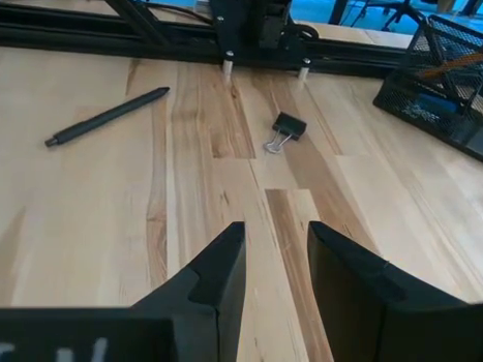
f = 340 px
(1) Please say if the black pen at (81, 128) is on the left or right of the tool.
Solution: left
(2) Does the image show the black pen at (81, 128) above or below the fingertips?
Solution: above
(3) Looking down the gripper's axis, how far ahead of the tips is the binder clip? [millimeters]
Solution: 264
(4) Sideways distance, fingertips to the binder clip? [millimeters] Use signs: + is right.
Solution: 32
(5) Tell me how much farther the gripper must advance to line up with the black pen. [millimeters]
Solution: 206
